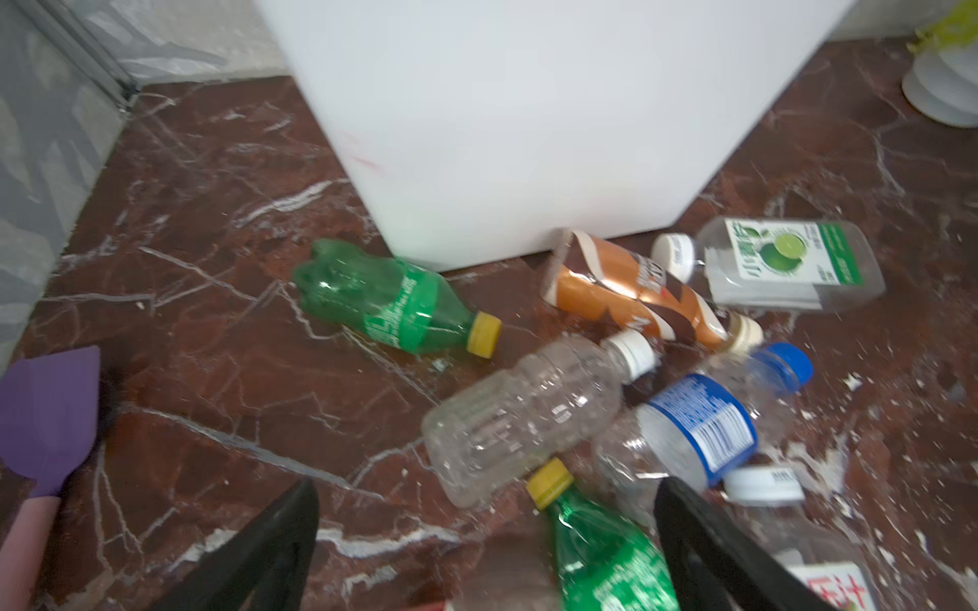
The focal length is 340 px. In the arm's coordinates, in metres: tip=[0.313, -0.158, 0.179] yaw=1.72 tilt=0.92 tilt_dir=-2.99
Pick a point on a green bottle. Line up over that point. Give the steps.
Green bottle: pixel (391, 307)
Going straight down, the gripper lands at: (485, 492)
Gap right in the image ~ -0.065 m
Gap up in the image ~ 0.109 m
Image right, in the arm's axes = (cos(yaw), sin(yaw)) = (cos(1.72), sin(1.72)) = (-0.149, 0.989)
Image up, in the arm's axes = (-sin(yaw), cos(yaw)) = (-0.989, -0.149)
Move = gap right * image right + gap up * image up = -0.065 * (-0.149, 0.989) + 0.109 * (-0.989, -0.149) = (-0.098, -0.081) m
Goal = tip + move = (0.313, -0.158) + (-0.098, -0.081) = (0.215, -0.239) m
Distance to move = sqrt((-0.098)**2 + (-0.081)**2) = 0.127 m
Lined up already (within 0.02 m)? 0.127 >= 0.02, so no
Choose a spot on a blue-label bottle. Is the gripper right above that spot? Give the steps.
Blue-label bottle: pixel (698, 423)
Going straight down, the gripper lands at: (485, 492)
Gap right in the image ~ 0.130 m
Gap up in the image ~ 0.034 m
Image right, in the arm's axes = (cos(yaw), sin(yaw)) = (cos(1.72), sin(1.72)) = (-0.149, 0.989)
Image up, in the arm's axes = (-sin(yaw), cos(yaw)) = (-0.989, -0.149)
Move = gap right * image right + gap up * image up = 0.130 * (-0.149, 0.989) + 0.034 * (-0.989, -0.149) = (-0.053, 0.124) m
Goal = tip + move = (0.313, -0.158) + (-0.053, 0.124) = (0.260, -0.034) m
Distance to move = sqrt((-0.053)**2 + 0.124**2) = 0.135 m
Lined up (within 0.02 m)? 0.135 >= 0.02, so no
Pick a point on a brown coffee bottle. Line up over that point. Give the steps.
Brown coffee bottle: pixel (624, 290)
Going straight down, the gripper lands at: (485, 492)
Gap right in the image ~ 0.100 m
Gap up in the image ~ 0.119 m
Image right, in the arm's axes = (cos(yaw), sin(yaw)) = (cos(1.72), sin(1.72)) = (-0.149, 0.989)
Image up, in the arm's axes = (-sin(yaw), cos(yaw)) = (-0.989, -0.149)
Move = gap right * image right + gap up * image up = 0.100 * (-0.149, 0.989) + 0.119 * (-0.989, -0.149) = (-0.133, 0.081) m
Goal = tip + move = (0.313, -0.158) + (-0.133, 0.081) = (0.180, -0.077) m
Distance to move = sqrt((-0.133)**2 + 0.081**2) = 0.156 m
Lined up already (within 0.02 m)? 0.156 >= 0.02, so no
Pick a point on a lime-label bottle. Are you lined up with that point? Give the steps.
Lime-label bottle: pixel (783, 265)
Going straight down, the gripper lands at: (485, 492)
Gap right in the image ~ 0.234 m
Gap up in the image ~ 0.147 m
Image right, in the arm's axes = (cos(yaw), sin(yaw)) = (cos(1.72), sin(1.72)) = (-0.149, 0.989)
Image up, in the arm's axes = (-sin(yaw), cos(yaw)) = (-0.989, -0.149)
Move = gap right * image right + gap up * image up = 0.234 * (-0.149, 0.989) + 0.147 * (-0.989, -0.149) = (-0.180, 0.210) m
Goal = tip + move = (0.313, -0.158) + (-0.180, 0.210) = (0.133, 0.052) m
Distance to move = sqrt((-0.180)**2 + 0.210**2) = 0.277 m
Lined up (within 0.02 m)? 0.277 >= 0.02, so no
